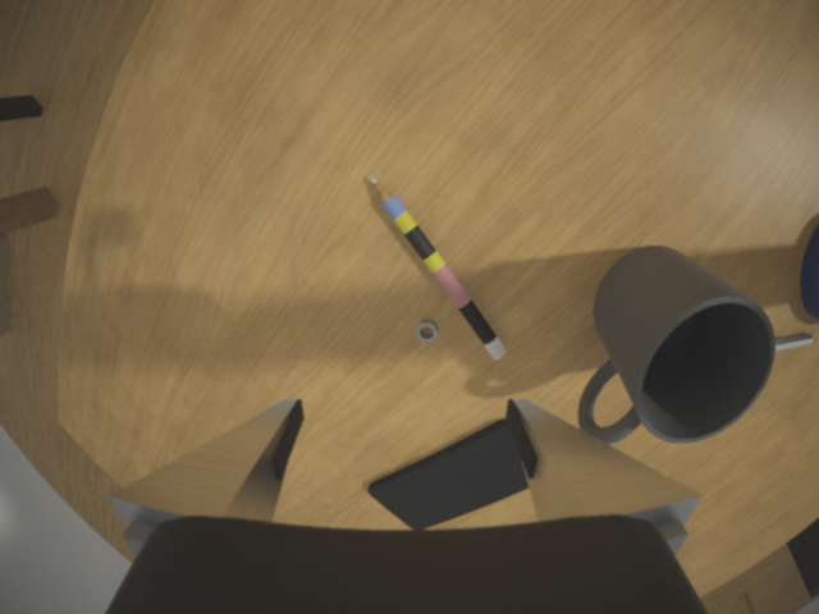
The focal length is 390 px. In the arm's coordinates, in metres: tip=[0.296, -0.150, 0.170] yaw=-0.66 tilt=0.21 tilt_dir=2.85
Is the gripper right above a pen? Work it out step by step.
Pen: at (439, 270)
Going straight down, the gripper lands at: (443, 288)
Offset right in the picture: about -0.002 m
Offset up in the picture: about 0.012 m
Picture right, in the arm's axes = (cos(yaw), sin(yaw)) = (cos(-0.66), sin(-0.66)) = (0.790, -0.613)
Picture up, in the arm's axes = (-sin(yaw), cos(yaw)) = (0.613, 0.790)
Move = offset right * picture right + offset up * picture up = -0.002 * (0.790, -0.613) + 0.012 * (0.613, 0.790) = (0.006, 0.011) m
Target = tip + move = (0.296, -0.150) + (0.006, 0.011) = (0.302, -0.139) m
Distance to move = sqrt(0.006^2 + 0.011^2) = 0.013 m
Lined up (within 0.02 m)? 0.013 < 0.02, so yes
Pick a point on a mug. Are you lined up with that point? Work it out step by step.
Mug: at (690, 361)
Going straight down, the gripper lands at: (443, 288)
Offset right in the picture: about 0.161 m
Offset up in the picture: about -0.027 m
Picture right, in the arm's axes = (cos(yaw), sin(yaw)) = (cos(-0.66), sin(-0.66)) = (0.790, -0.613)
Picture up, in the arm's axes = (-sin(yaw), cos(yaw)) = (0.613, 0.790)
Move = offset right * picture right + offset up * picture up = 0.161 * (0.790, -0.613) + (-0.027) * (0.613, 0.790) = (0.111, -0.120) m
Target = tip + move = (0.296, -0.150) + (0.111, -0.120) = (0.407, -0.270) m
Distance to move = sqrt(0.111^2 + (-0.120)^2) = 0.163 m
Lined up (within 0.02 m)? 0.163 >= 0.02, so no
